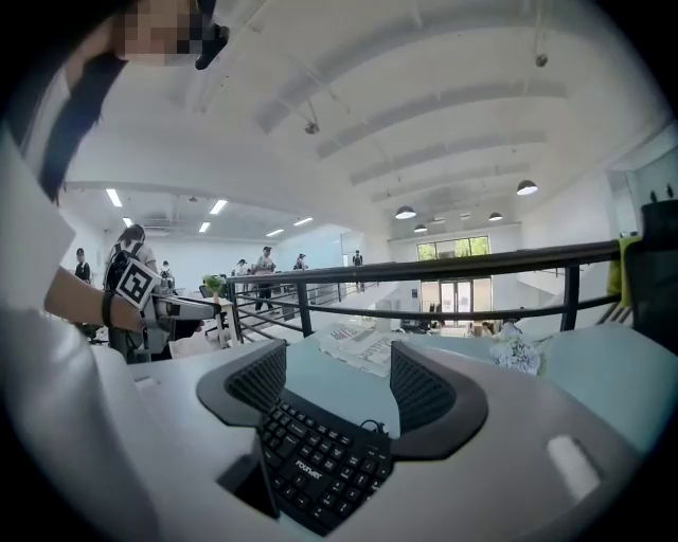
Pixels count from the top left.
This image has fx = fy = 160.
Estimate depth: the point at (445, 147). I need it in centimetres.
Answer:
288.1 cm
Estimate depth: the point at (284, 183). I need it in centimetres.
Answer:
286.5 cm
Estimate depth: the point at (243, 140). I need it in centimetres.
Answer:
206.6 cm
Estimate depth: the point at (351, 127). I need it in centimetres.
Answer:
255.4 cm
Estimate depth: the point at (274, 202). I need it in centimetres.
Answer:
273.5 cm
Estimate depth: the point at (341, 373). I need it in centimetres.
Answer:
36.5 cm
